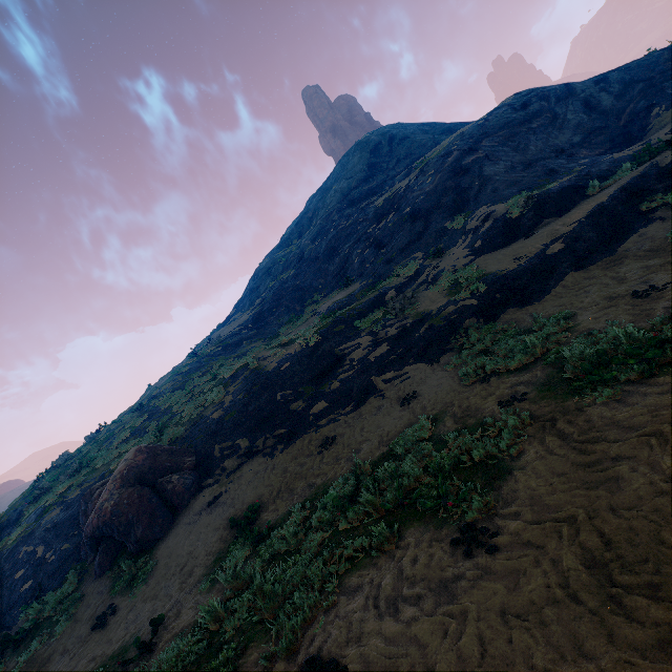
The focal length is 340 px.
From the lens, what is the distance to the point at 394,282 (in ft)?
54.9

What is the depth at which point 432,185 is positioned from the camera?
21016 millimetres

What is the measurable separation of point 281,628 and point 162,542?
26.5 feet

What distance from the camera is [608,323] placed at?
21.0 feet

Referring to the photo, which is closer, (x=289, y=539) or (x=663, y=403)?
(x=663, y=403)

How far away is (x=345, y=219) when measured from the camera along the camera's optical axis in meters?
30.6

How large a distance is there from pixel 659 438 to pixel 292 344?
14.9 meters

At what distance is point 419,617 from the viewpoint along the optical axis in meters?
3.18

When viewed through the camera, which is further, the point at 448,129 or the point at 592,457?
the point at 448,129

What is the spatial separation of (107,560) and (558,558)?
1303cm

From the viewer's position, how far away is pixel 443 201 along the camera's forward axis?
63.2ft

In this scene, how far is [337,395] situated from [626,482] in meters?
9.06

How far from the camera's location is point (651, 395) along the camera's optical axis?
4160mm

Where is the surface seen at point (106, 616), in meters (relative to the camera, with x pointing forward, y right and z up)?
(8.35, -5.70, -6.98)

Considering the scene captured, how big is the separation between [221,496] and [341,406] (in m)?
4.69

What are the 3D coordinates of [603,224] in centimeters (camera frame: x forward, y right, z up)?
(1068, 849, 355)

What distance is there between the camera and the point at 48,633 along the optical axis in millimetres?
9375

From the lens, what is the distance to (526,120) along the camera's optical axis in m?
21.3

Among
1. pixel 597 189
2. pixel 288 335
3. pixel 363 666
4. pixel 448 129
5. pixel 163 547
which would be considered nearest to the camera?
pixel 363 666

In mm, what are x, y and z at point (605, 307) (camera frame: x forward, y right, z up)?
(7387, 5921, 635)

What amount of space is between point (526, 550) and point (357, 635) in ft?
6.22

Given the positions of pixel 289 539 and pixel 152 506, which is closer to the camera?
pixel 289 539

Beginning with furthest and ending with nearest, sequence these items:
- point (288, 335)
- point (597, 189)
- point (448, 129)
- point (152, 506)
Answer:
1. point (448, 129)
2. point (288, 335)
3. point (597, 189)
4. point (152, 506)
